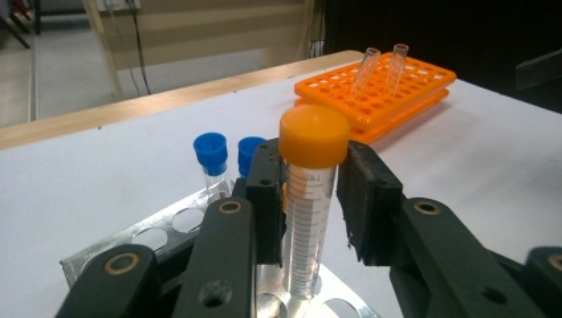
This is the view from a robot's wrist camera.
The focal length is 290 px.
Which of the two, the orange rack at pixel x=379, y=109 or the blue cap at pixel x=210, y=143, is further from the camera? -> The more distant is the orange rack.
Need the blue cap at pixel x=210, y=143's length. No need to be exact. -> About 2 cm.
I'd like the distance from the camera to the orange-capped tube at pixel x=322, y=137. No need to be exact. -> It's about 9 cm away.
